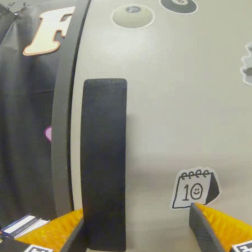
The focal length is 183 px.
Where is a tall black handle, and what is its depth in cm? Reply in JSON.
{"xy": [104, 163], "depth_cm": 11.4}
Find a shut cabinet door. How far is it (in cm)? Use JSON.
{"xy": [228, 123], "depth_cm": 15.6}
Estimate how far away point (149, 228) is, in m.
0.150
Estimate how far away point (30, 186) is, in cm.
58.8
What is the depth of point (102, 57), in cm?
15.2
